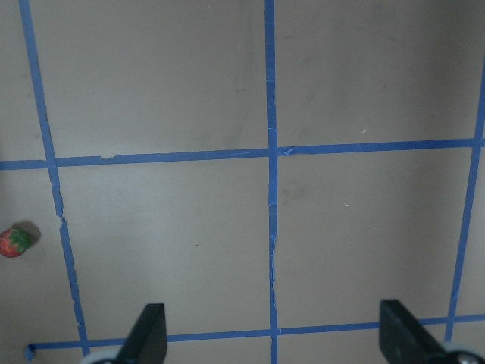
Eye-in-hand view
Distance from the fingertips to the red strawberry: 33.8 centimetres.
